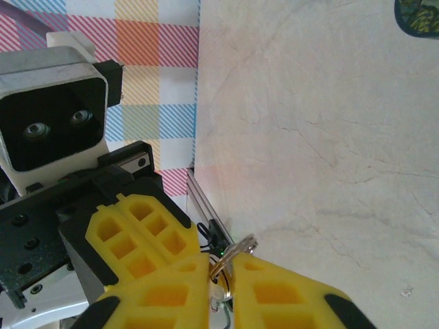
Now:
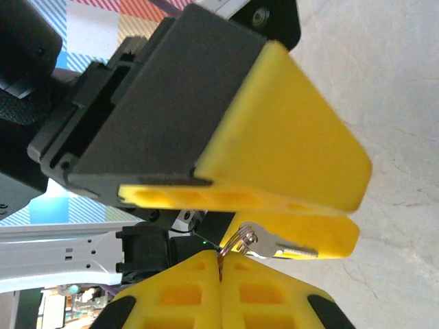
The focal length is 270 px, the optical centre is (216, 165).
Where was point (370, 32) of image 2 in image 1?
[312, 47]
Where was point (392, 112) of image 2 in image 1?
[339, 107]
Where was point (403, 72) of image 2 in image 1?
[340, 75]
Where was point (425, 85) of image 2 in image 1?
[356, 82]
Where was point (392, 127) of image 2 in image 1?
[342, 119]
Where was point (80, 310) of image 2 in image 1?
out of view
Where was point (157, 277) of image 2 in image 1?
on the gripper
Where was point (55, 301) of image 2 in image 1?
out of view
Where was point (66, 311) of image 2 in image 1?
out of view
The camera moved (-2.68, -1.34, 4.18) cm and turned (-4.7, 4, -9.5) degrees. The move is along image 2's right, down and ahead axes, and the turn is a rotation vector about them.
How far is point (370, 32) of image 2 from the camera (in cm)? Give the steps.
Same point in image 1: (312, 47)
Lens distortion: small
Without the rotation = (312, 47) rotated by (4.7, -4, 9.5) degrees = (314, 40)
Parallax in x = 314 - 370 = -56 px
Pixels from centre = 314 - 216 = 98 px
Depth = (focal length * move right - pixels from centre * move ahead) / parallax = (270 * (-2.68) - 98 * 4.18) / (-56) = (-723.6 - 409.64) / (-56) = -1133.24 / (-56) = 20.2 cm
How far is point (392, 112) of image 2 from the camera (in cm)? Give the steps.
Same point in image 1: (339, 107)
Lens distortion: small
Without the rotation = (339, 107) rotated by (4.7, -4, 9.5) degrees = (328, 105)
Parallax in x = 328 - 392 = -64 px
Pixels from centre = 328 - 216 = 112 px
Depth = (focal length * move right - pixels from centre * move ahead) / parallax = (270 * (-2.68) - 112 * 4.18) / (-64) = (-723.6 - 468.16) / (-64) = -1191.76 / (-64) = 18.6 cm
